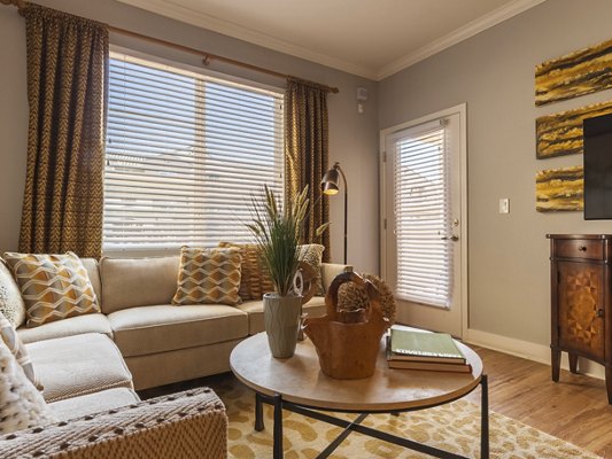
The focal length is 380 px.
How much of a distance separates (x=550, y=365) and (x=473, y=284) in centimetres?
81

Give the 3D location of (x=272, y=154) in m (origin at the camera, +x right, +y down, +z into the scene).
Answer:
(-0.31, -0.71, 3.56)

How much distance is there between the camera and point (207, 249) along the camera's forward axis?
2.77m

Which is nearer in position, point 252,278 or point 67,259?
point 67,259

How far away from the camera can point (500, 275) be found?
3.02 m

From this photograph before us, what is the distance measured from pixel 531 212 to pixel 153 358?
8.97 ft

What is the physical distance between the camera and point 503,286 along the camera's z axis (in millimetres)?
2998

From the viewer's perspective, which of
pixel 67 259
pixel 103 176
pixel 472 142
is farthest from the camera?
pixel 472 142

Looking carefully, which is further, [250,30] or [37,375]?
[250,30]

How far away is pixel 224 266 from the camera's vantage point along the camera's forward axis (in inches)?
104

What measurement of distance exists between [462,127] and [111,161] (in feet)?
9.43

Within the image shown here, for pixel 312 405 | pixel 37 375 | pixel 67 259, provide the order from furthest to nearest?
pixel 67 259 > pixel 37 375 > pixel 312 405

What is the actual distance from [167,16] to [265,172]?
1.46 meters

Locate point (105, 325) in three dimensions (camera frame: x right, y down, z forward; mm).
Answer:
(-1054, 503, 1988)

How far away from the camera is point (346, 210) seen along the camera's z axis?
3.61m

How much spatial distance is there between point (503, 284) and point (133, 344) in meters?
2.67

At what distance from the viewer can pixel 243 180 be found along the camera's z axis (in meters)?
3.40

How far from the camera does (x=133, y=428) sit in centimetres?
56

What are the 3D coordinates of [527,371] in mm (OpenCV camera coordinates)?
(1494, 956, 2550)

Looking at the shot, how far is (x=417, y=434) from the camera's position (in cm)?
172

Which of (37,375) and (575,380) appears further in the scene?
(575,380)

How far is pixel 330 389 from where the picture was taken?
112cm

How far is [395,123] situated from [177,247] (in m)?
2.54
